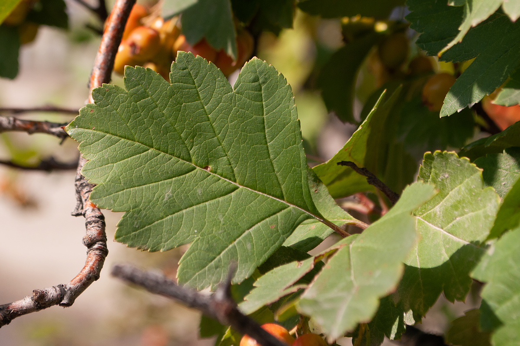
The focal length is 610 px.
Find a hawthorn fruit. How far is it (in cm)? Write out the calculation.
Position in the image: (437, 91)
Opposite edges: (428, 108), (446, 73)
Apparent size = √((446 - 428)² + (108 - 73)²) = 39 px
Actual size ≈ 1.2 cm
Distance = focal length × actual size / apparent size = 610 × 1.2 / 39 = 18.8 cm
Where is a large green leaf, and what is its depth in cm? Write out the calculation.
Position in the image: (199, 164)
Opposite edges: (89, 104), (320, 216)
Apparent size = √((320 - 89)² + (216 - 104)²) = 257 px
Actual size ≈ 5.8 cm
Distance = focal length × actual size / apparent size = 610 × 5.8 / 257 = 13.8 cm
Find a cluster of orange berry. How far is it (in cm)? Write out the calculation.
Position in the image: (167, 42)
Opposite edges: (122, 39), (250, 55)
Apparent size = √((250 - 122)² + (55 - 39)²) = 129 px
Actual size ≈ 4.1 cm
Distance = focal length × actual size / apparent size = 610 × 4.1 / 129 = 19.4 cm
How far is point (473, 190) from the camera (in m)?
0.129
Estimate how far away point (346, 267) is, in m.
0.121
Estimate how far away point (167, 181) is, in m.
0.139
